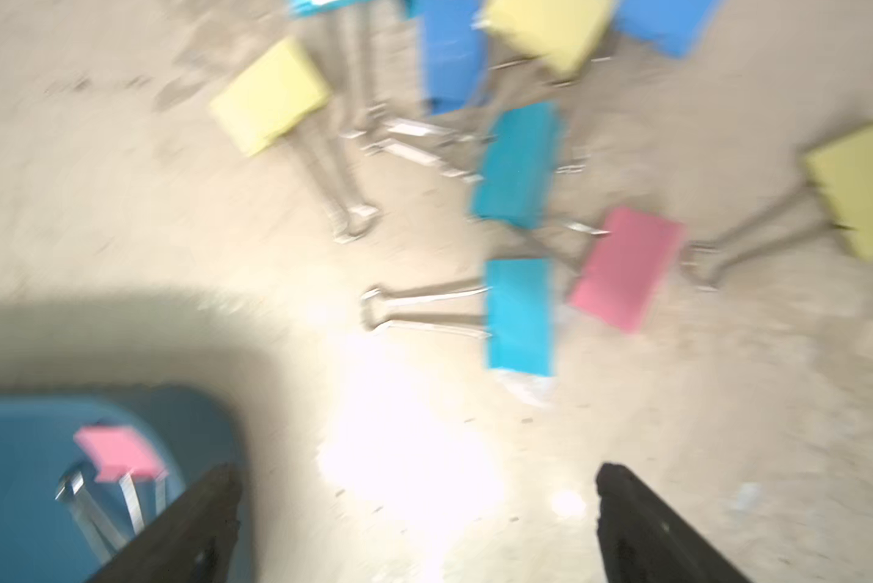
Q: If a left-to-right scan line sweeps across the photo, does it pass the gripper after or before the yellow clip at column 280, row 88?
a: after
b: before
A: a
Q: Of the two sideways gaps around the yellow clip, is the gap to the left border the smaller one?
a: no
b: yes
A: b
